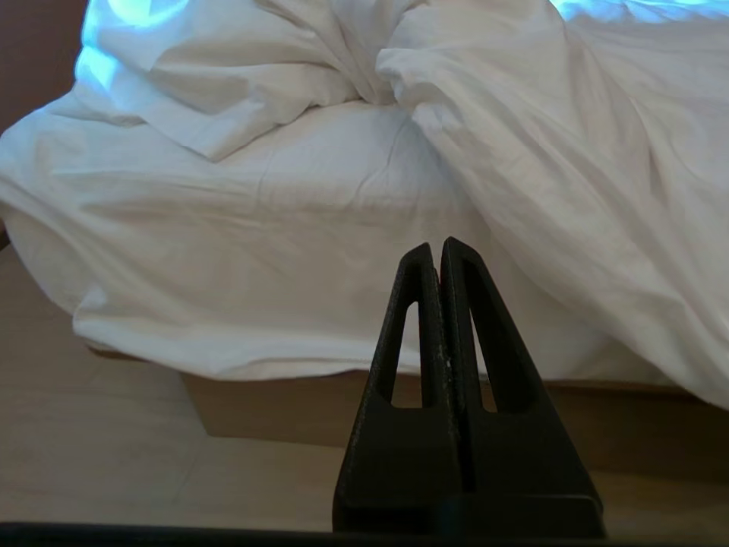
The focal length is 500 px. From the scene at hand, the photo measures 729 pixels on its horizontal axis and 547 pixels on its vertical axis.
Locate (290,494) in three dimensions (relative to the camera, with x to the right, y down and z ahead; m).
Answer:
(-0.122, 0.364, 0.812)

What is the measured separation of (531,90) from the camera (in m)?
0.377

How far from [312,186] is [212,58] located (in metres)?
0.187

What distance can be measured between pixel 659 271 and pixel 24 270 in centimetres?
143.3

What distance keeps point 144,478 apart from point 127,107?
2.037ft

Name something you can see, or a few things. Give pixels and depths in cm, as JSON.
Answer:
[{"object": "bare sheet", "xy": [249, 267], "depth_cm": 58.4}, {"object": "duvet", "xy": [667, 191], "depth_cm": 38.5}]

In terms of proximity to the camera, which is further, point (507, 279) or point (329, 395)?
point (329, 395)

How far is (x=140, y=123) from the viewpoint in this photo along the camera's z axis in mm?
591

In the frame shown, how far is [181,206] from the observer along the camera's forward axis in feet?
1.838

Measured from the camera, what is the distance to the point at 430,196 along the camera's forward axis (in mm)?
489

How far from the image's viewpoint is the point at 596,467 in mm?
767

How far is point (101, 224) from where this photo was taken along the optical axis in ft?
1.954

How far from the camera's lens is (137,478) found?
86.7 centimetres

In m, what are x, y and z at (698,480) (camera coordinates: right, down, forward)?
(0.535, 0.332, 0.748)

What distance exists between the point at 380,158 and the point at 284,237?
0.137 metres

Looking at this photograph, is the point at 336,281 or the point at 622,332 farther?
the point at 336,281

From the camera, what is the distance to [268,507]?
31.53 inches

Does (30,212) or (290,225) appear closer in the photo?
(290,225)
